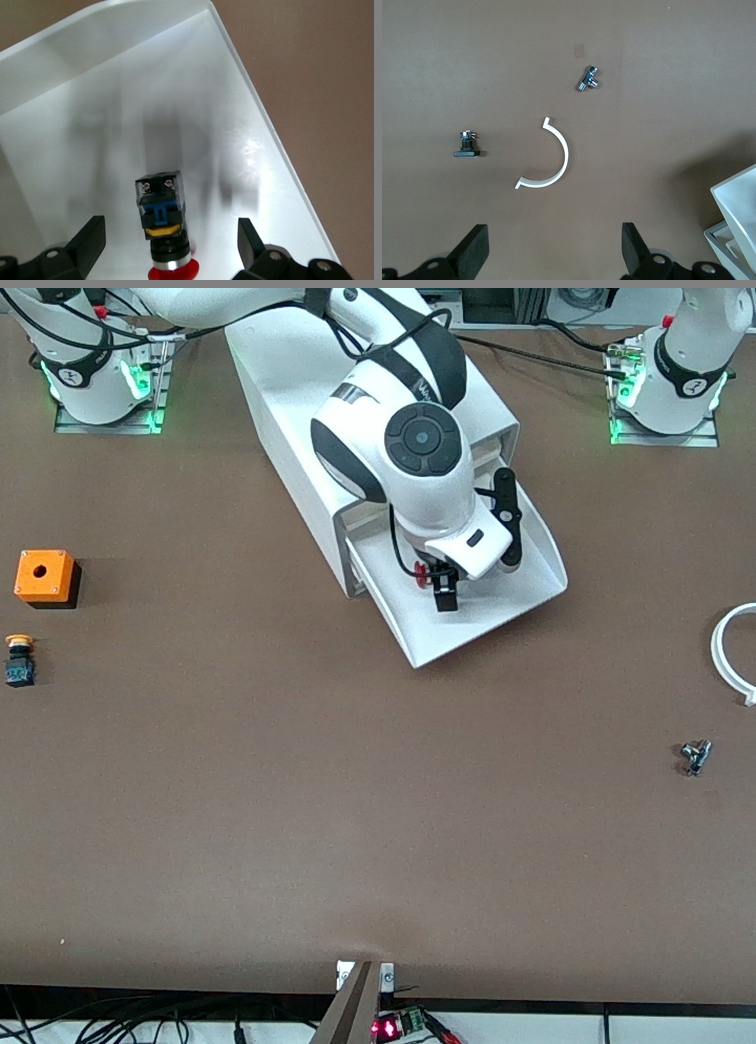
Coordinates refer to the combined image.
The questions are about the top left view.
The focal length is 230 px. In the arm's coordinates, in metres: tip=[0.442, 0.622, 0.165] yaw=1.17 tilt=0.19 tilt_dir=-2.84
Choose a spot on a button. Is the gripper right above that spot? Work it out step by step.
Button: pixel (169, 230)
Going straight down, the gripper lands at: (173, 222)
Error right in the picture ≈ -0.001 m
Error up in the picture ≈ 0.000 m
Picture right, in the arm's axes = (cos(yaw), sin(yaw)) = (cos(1.17), sin(1.17)) = (0.390, 0.921)
Picture up, in the arm's axes = (-sin(yaw), cos(yaw)) = (-0.921, 0.390)
Move = error right · picture right + error up · picture up = -0.001 · (0.390, 0.921) + 0.000 · (-0.921, 0.390) = (0.000, -0.001) m
New position = tip + move = (0.442, 0.622) + (0.000, -0.001) = (0.442, 0.621) m
Length of the move = √(0.000² + (-0.001)²) = 0.001 m
Lined up (within 0.02 m)? 0.001 < 0.02, so yes
